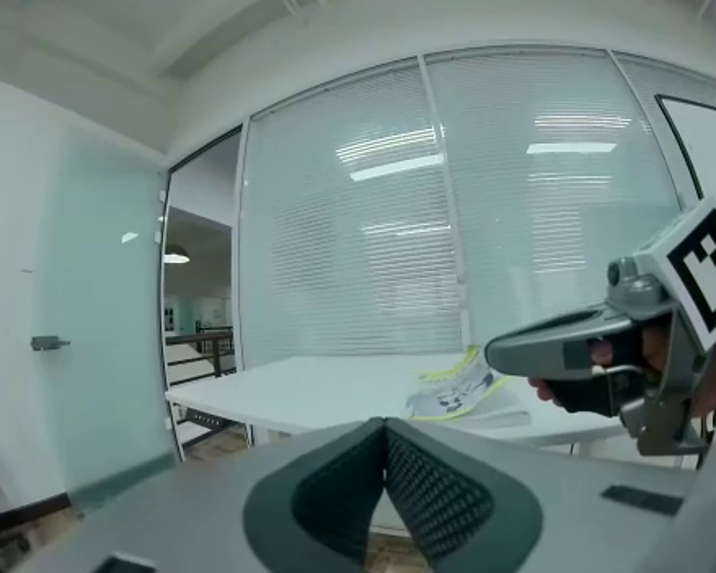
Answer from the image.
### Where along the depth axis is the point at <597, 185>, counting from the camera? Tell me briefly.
About 662 mm.

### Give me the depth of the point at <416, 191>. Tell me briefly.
Approximately 933 mm.

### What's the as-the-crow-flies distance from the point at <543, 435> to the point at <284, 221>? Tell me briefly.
Best guess: 1205 mm.

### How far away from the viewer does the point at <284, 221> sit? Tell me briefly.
About 1155 mm from the camera.

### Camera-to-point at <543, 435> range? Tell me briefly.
About 235 mm.

